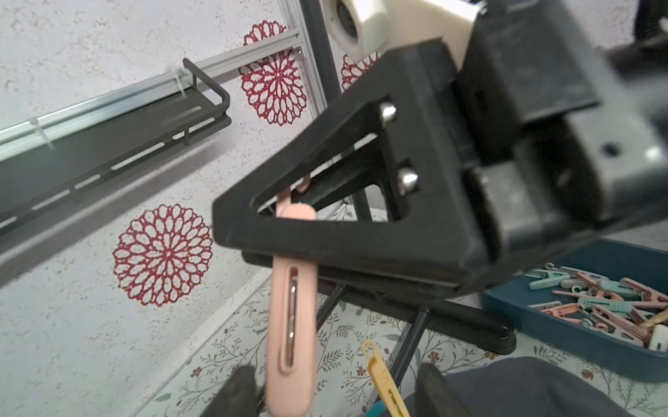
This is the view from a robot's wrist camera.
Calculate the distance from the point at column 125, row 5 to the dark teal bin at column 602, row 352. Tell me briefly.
30.2 in or so.
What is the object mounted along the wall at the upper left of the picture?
A black rack or shelf
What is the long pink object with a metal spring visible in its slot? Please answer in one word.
Clothespin
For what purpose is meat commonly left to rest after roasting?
Meat is rested after roasting so that it retains more of its juices when it is carved.
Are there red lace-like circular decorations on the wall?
Yes, there are red lace-like circular decorations on the wall.
